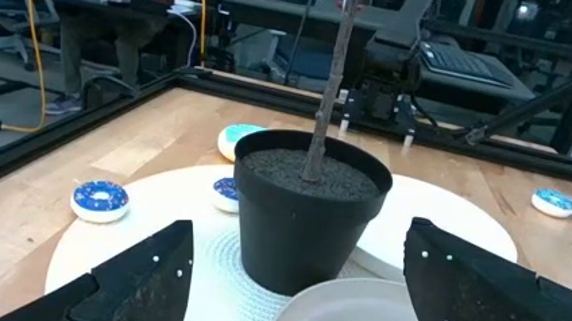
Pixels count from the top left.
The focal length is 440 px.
> Identify the one closer to the camera: the pot at pixel [308, 209] or the spot at pixel [420, 43]. Reply in plain English.
The pot at pixel [308, 209] is closer.
> Identify the one closer to the camera: the spot at pixel [374, 108] or the spot at pixel [136, 51]. Reply in plain English.
The spot at pixel [374, 108] is closer.
> Identify the one closer to the camera: the spot at pixel [564, 65] or the spot at pixel [104, 209]. Reply in plain English.
The spot at pixel [104, 209] is closer.
